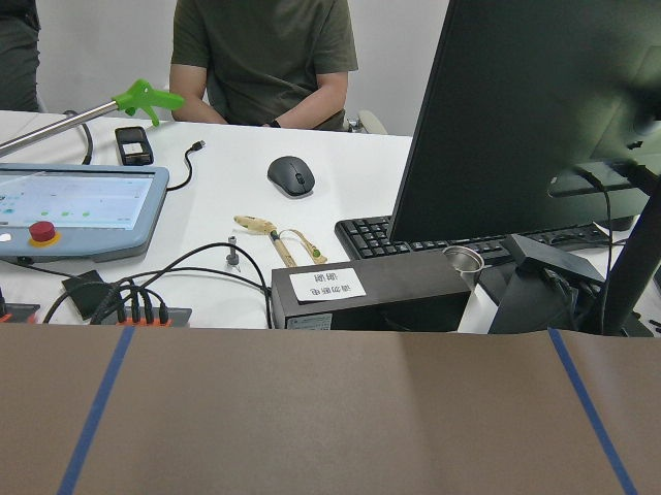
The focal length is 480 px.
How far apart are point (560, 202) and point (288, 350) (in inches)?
13.90

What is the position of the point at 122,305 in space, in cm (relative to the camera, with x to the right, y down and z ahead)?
(-22.5, 6.4, 51.3)

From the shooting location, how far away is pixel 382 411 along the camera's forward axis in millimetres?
382

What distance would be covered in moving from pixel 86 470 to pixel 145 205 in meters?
0.450

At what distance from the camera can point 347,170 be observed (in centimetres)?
91.9

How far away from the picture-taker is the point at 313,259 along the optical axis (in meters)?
0.695

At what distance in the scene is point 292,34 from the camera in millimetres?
1222

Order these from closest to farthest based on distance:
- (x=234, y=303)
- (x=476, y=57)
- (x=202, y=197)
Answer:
(x=476, y=57) < (x=234, y=303) < (x=202, y=197)

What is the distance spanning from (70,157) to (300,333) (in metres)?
0.655

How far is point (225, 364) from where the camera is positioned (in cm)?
40.4

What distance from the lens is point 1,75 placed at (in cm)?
113.4

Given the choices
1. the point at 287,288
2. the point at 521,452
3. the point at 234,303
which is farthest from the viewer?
the point at 234,303

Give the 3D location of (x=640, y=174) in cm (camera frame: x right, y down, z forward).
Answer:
(35.7, -8.2, 54.9)

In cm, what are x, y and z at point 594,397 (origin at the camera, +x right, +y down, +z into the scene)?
(22.7, 13.1, 41.1)

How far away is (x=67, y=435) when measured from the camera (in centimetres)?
34.3

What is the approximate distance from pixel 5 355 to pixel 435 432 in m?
0.354

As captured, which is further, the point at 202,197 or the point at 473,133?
the point at 202,197

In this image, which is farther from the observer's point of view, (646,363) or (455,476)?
(646,363)

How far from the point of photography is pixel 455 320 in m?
0.592

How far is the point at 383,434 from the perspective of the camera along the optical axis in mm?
366

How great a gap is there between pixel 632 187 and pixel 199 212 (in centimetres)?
60.2

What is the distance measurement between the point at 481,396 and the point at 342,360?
0.121 metres
